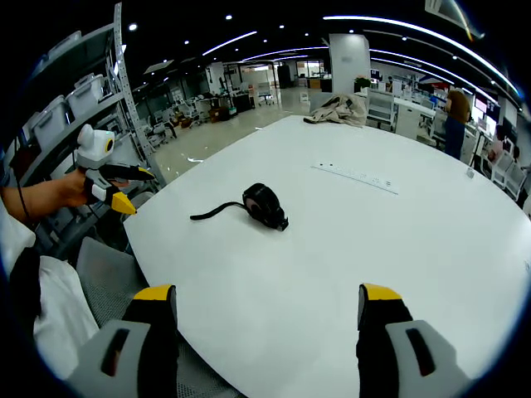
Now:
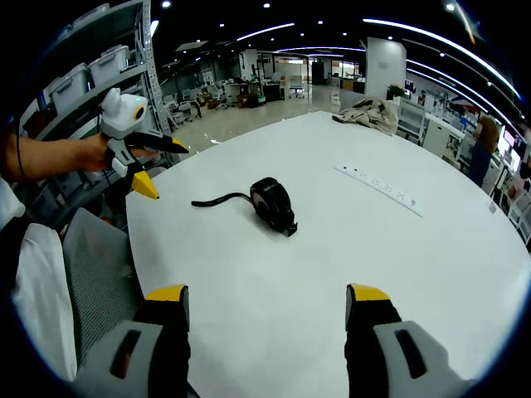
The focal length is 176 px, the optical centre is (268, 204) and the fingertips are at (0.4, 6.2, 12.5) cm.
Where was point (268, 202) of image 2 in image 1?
[260, 204]
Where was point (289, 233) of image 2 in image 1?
[282, 228]
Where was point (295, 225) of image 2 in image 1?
[286, 219]
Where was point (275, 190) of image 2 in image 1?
[264, 192]
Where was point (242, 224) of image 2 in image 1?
[240, 228]
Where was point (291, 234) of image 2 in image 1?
[284, 228]
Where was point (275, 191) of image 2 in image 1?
[265, 193]
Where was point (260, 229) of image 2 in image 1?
[257, 230]
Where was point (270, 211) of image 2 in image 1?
[263, 211]
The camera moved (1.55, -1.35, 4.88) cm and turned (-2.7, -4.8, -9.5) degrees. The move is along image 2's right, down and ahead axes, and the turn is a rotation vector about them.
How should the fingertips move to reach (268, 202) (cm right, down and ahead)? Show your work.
Match in image 1: (260, 204)
Lens distortion: small
Corrected for the turn = (260, 204) rotated by (2.7, 4.8, 9.5) degrees = (275, 196)
Parallax in x = 275 - 268 = 7 px, too small to triangulate
Estimated depth ≈ 30.2 cm
Right of the camera = (x - centre x) × depth / focal length = (268 - 268) × 30.2 / 176 = 0.0 cm
Down from the camera = (y - centre y) × depth / focal length = (202 - 204) × 30.2 / 176 = -0.3 cm
Offset = (right, down, depth) - fingertips = (0.0, -0.3, 30.2) - (0.4, 6.2, 12.5) = (-0.4, -6.5, 17.7) cm
Is that point where the fingertips would close? no
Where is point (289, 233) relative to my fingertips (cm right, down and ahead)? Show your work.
Match in image 1: (282, 228)
Lens distortion: small
Corrected for the turn = (282, 228) rotated by (2.7, 4.8, 9.5) degrees = (293, 223)
Parallax in y = 223 - 233 = -10 px
Pixels from centre = 223 - 204 = 19 px
Depth = (focal length × move down - pixels from centre × move ahead) / parallax = (176 × (-1.35) - 19 × 4.88) / (-10) = (-237.6 - 92.72) / (-10) = -330.32 / (-10) = 33.0 cm
Right of the camera = (x - centre x) × depth / focal length = (289 - 268) × 33.0 / 176 = 3.9 cm
Down from the camera = (y - centre y) × depth / focal length = (233 - 204) × 33.0 / 176 = 5.4 cm
Offset = (right, down, depth) - fingertips = (3.9, 5.4, 33.0) - (0.4, 6.2, 12.5) = (3.5, -0.8, 20.5) cm
Is that point where the fingertips would close? no
